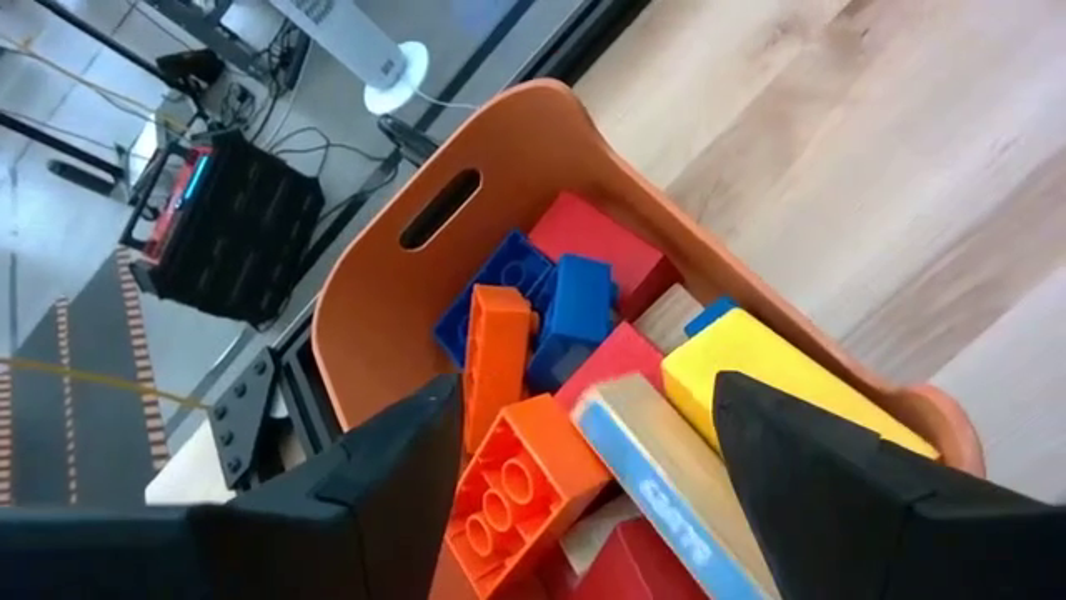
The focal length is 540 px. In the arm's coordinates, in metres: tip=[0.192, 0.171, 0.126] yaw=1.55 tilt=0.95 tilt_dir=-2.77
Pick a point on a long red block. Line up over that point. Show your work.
Long red block: pixel (575, 230)
Spot straight below the gripper: (647, 442)
Error right in the image ≈ -0.034 m
Error up in the image ≈ 0.102 m
Image right, in the arm's axes = (cos(yaw), sin(yaw)) = (cos(1.55), sin(1.55)) = (0.021, 1.000)
Image up, in the arm's axes = (-sin(yaw), cos(yaw)) = (-1.000, 0.021)
Move = error right × image right + error up × image up = -0.034 × (0.021, 1.000) + 0.102 × (-1.000, 0.021) = (-0.103, -0.032) m
New position = tip + move = (0.192, 0.171) + (-0.103, -0.032) = (0.089, 0.139) m
Length of the move = √((-0.103)² + (-0.032)²) = 0.108 m
Lined up to begin with (within 0.02 m)? 0.108 ≥ 0.02, so no
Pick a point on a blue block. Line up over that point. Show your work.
Blue block: pixel (575, 330)
Spot straight below the gripper: (647, 442)
Error right in the image ≈ -0.027 m
Error up in the image ≈ 0.046 m
Image right, in the arm's axes = (cos(yaw), sin(yaw)) = (cos(1.55), sin(1.55)) = (0.021, 1.000)
Image up, in the arm's axes = (-sin(yaw), cos(yaw)) = (-1.000, 0.021)
Move = error right × image right + error up × image up = -0.027 × (0.021, 1.000) + 0.046 × (-1.000, 0.021) = (-0.047, -0.026) m
New position = tip + move = (0.192, 0.171) + (-0.047, -0.026) = (0.145, 0.145) m
Length of the move = √((-0.047)² + (-0.026)²) = 0.054 m
Lined up to begin with (within 0.02 m)? 0.054 ≥ 0.02, so no
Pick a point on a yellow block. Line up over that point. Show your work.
Yellow block: pixel (738, 344)
Spot straight below the gripper: (647, 442)
Error right in the image ≈ 0.025 m
Error up in the image ≈ 0.026 m
Image right, in the arm's axes = (cos(yaw), sin(yaw)) = (cos(1.55), sin(1.55)) = (0.021, 1.000)
Image up, in the arm's axes = (-sin(yaw), cos(yaw)) = (-1.000, 0.021)
Move = error right × image right + error up × image up = 0.025 × (0.021, 1.000) + 0.026 × (-1.000, 0.021) = (-0.025, 0.026) m
New position = tip + move = (0.192, 0.171) + (-0.025, 0.026) = (0.167, 0.197) m
Length of the move = √((-0.025)² + 0.026²) = 0.036 m
Lined up to begin with (within 0.02 m)? 0.036 ≥ 0.02, so no
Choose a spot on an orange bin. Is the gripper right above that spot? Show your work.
Orange bin: pixel (527, 150)
Spot straight below the gripper: (647, 442)
Error right in the image ≈ -0.044 m
Error up in the image ≈ 0.131 m
Image right, in the arm's axes = (cos(yaw), sin(yaw)) = (cos(1.55), sin(1.55)) = (0.021, 1.000)
Image up, in the arm's axes = (-sin(yaw), cos(yaw)) = (-1.000, 0.021)
Move = error right × image right + error up × image up = -0.044 × (0.021, 1.000) + 0.131 × (-1.000, 0.021) = (-0.132, -0.041) m
New position = tip + move = (0.192, 0.171) + (-0.132, -0.041) = (0.060, 0.130) m
Length of the move = √((-0.132)² + (-0.041)²) = 0.138 m
Lined up (within 0.02 m)? 0.138 ≥ 0.02, so no
